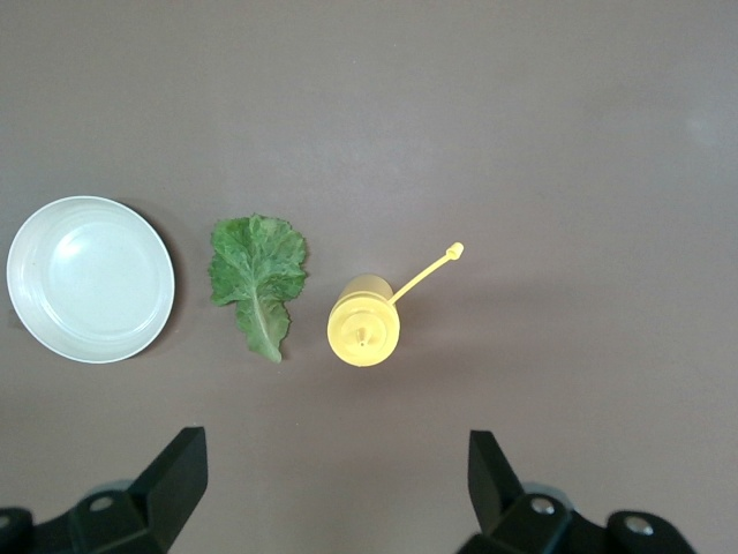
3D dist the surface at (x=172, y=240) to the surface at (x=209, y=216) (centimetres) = 5.5
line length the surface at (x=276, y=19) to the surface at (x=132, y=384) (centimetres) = 47.5
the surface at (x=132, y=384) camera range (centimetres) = 56.0
